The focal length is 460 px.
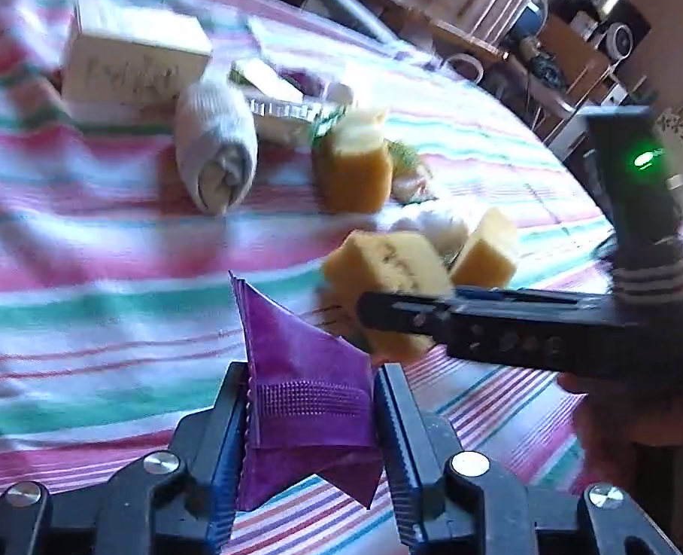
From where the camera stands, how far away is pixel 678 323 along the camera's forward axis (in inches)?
5.31

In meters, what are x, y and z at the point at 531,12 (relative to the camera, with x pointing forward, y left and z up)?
(1.753, -0.899, 1.201)

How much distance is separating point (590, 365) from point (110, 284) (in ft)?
0.64

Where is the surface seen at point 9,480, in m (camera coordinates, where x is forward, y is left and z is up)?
(0.117, 0.111, -0.072)

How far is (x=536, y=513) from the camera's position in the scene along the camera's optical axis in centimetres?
6.9

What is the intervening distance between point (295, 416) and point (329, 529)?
0.10 m

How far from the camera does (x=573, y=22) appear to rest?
1.97 meters

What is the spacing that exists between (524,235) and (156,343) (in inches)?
15.62

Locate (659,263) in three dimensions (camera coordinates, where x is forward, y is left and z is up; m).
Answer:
(0.143, -0.119, 0.003)

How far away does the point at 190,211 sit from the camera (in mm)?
244

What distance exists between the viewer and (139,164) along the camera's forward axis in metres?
0.25

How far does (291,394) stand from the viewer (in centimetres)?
10.4

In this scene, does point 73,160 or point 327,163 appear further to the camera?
point 327,163

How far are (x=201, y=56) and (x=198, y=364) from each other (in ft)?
0.68

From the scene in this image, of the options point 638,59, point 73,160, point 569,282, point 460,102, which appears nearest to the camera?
point 73,160

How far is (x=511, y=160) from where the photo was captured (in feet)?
2.01

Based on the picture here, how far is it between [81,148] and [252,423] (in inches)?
7.96

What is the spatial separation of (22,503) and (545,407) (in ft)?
1.02

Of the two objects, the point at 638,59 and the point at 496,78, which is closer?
the point at 496,78

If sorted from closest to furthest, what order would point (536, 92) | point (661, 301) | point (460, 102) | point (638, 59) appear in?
point (661, 301)
point (460, 102)
point (536, 92)
point (638, 59)

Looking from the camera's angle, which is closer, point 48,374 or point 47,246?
point 48,374

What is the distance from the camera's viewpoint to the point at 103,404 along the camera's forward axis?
154mm

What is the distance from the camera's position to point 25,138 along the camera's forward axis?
206mm
